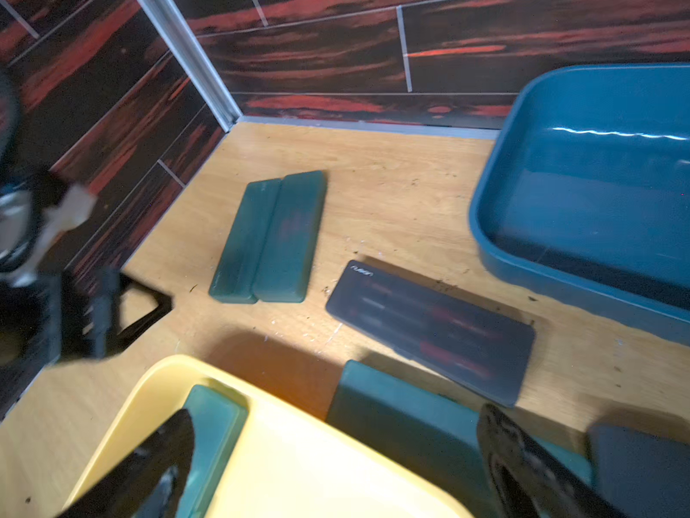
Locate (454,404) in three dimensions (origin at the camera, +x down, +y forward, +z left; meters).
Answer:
(0.115, 0.254, -0.092)

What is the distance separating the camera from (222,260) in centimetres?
41.0

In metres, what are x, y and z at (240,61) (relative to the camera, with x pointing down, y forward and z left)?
(-0.358, 0.550, 0.206)

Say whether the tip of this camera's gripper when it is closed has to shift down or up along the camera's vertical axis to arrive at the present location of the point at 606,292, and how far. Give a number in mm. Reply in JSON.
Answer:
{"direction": "up", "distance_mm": 28}

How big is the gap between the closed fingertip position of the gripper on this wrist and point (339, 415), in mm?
201

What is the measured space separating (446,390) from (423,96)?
0.380 metres

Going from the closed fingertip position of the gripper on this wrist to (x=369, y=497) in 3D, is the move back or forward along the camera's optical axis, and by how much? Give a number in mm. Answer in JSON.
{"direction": "forward", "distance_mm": 162}

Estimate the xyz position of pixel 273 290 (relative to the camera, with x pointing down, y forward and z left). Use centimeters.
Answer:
(3.8, 36.5, 9.2)

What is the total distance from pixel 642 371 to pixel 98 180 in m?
0.785

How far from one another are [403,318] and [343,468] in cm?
14.3

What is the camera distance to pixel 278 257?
0.387 metres

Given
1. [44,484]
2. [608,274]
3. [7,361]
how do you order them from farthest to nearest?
1. [44,484]
2. [608,274]
3. [7,361]

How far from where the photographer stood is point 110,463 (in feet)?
0.918

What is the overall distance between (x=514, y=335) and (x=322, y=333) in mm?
194

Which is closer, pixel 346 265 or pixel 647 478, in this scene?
pixel 647 478

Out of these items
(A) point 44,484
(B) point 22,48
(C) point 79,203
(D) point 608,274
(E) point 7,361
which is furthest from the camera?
(B) point 22,48

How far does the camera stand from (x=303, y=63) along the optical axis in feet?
1.598

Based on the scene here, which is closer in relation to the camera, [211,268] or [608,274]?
[608,274]

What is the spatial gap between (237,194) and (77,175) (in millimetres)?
285

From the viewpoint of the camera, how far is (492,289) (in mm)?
316

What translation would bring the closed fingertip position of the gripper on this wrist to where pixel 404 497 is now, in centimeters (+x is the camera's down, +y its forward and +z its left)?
(13.8, 15.6, -5.1)

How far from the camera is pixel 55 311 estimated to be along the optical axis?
0.196 metres

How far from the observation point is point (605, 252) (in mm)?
301

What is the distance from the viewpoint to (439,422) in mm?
252

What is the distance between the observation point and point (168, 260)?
48.7 cm

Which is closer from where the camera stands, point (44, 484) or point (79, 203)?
point (79, 203)

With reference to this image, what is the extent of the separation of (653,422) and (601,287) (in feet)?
0.356
